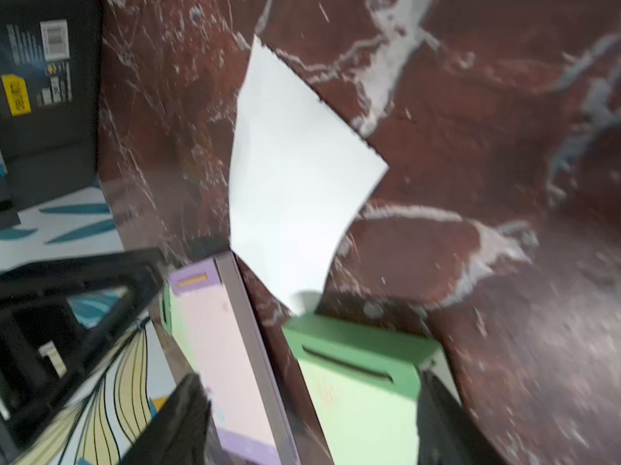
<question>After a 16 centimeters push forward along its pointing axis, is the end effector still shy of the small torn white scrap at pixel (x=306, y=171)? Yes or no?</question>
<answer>no</answer>
